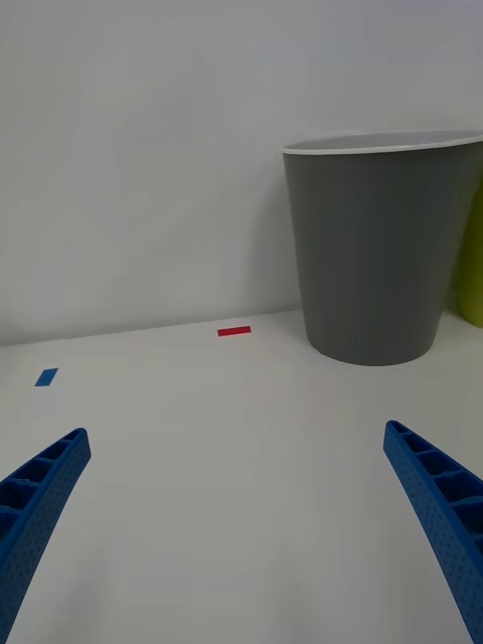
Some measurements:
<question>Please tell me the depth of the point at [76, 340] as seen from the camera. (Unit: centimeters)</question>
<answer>58.4 cm</answer>
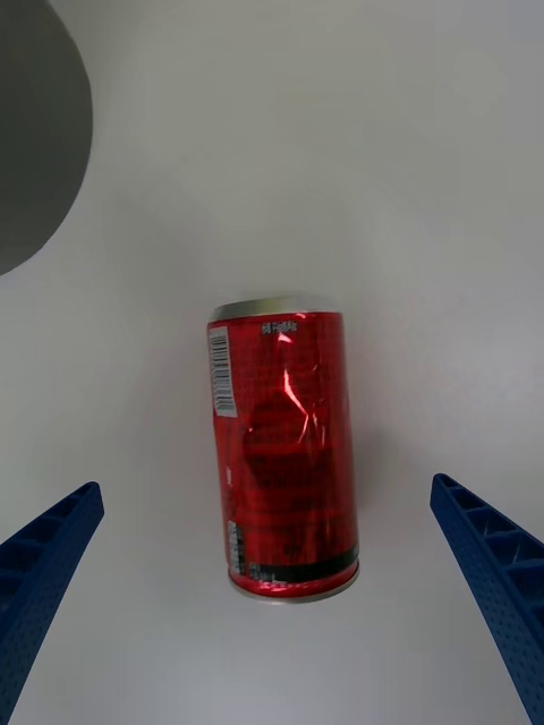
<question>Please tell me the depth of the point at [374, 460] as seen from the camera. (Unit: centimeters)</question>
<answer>19.1 cm</answer>
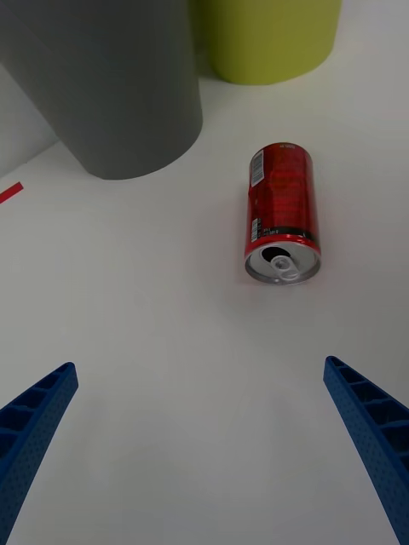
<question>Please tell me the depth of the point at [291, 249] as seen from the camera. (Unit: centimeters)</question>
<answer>22.2 cm</answer>
